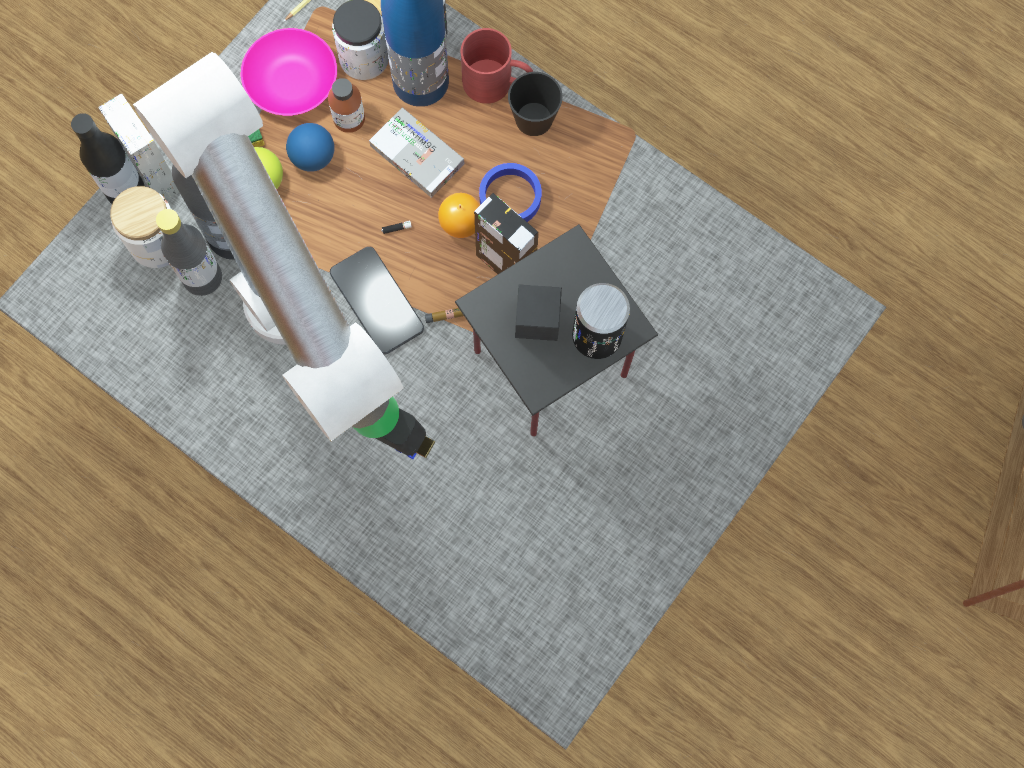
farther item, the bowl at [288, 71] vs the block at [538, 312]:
bowl
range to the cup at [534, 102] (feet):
7.2
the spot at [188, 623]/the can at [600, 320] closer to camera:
can at [600, 320]
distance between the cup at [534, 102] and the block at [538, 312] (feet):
1.7
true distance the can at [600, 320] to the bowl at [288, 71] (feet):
2.5
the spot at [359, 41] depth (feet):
6.9
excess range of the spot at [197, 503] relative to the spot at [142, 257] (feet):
1.9
